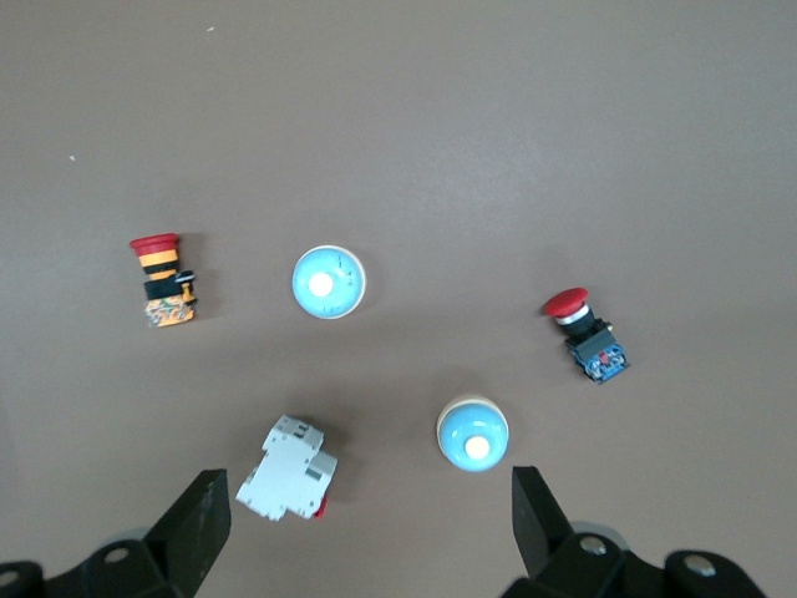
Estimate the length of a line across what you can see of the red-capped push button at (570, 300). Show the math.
Real size ≈ 3.6 cm
Opposite edges: (546, 313), (586, 293)
Size in pixels = √((586 − 546)² + (313 − 293)²) = 45 px
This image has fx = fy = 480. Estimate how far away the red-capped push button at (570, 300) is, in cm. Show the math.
Distance = focal length × real size ÷ size in pixels = 480 × 3.6 ÷ 45 = 38.4 cm
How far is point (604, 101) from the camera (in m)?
0.407
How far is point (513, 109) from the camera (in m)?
0.410
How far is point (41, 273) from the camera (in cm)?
43.7
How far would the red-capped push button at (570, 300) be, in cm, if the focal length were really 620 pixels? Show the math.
Distance = focal length × real size ÷ size in pixels = 620 × 3.6 ÷ 45 = 49.6 cm
